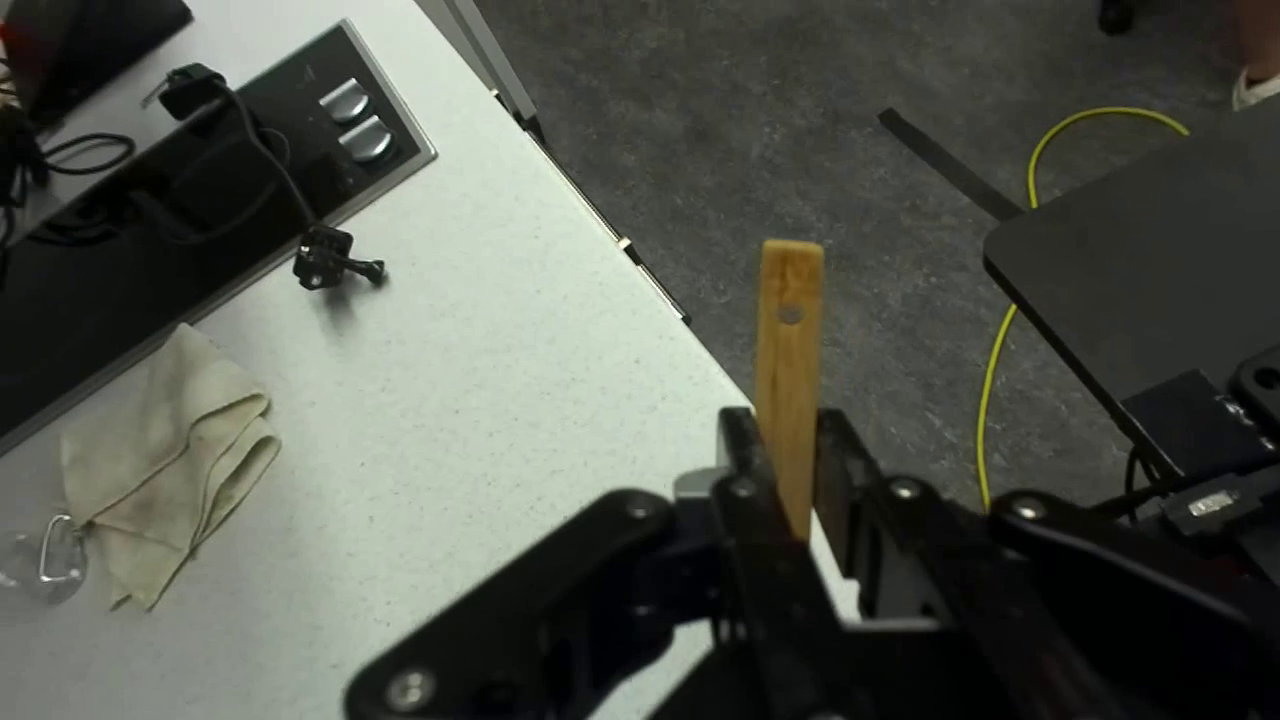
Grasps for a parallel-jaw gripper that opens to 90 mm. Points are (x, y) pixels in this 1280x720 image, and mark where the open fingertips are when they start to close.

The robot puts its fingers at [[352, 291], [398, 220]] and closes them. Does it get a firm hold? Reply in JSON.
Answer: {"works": false, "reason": "slips"}

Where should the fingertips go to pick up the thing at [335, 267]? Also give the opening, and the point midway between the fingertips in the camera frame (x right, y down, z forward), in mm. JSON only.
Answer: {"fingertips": [[300, 294], [376, 243]], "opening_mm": 70, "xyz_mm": [-234, -71, 566]}

